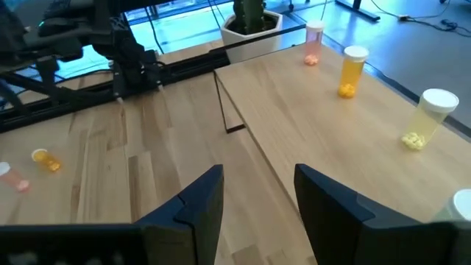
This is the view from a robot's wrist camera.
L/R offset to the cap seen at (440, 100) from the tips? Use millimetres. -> Right 164 mm
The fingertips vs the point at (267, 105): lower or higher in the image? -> Lower
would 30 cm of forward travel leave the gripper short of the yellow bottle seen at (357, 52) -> No
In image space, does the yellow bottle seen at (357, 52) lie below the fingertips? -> No
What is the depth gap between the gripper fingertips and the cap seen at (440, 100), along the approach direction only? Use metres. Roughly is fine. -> ~0.11 m
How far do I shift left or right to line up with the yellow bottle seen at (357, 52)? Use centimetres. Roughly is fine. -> Right 13 cm
